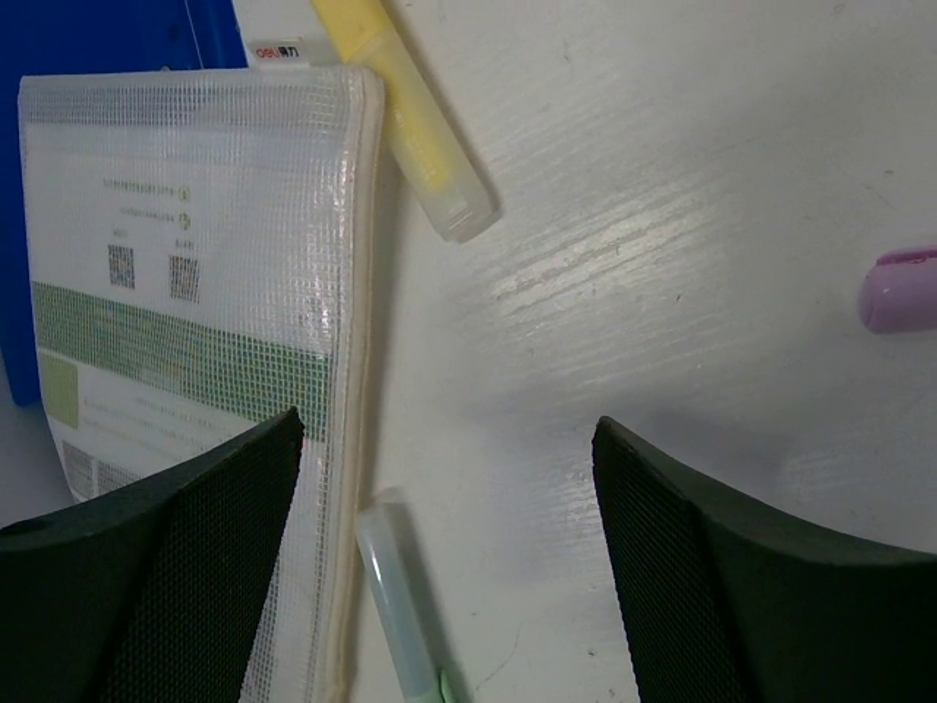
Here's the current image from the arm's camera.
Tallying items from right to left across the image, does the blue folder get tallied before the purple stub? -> no
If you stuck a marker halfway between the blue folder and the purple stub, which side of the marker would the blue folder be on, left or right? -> left
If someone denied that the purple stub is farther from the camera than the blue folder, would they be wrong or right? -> right
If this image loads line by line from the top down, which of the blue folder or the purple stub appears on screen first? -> the blue folder
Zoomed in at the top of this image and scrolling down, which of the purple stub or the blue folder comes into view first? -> the blue folder
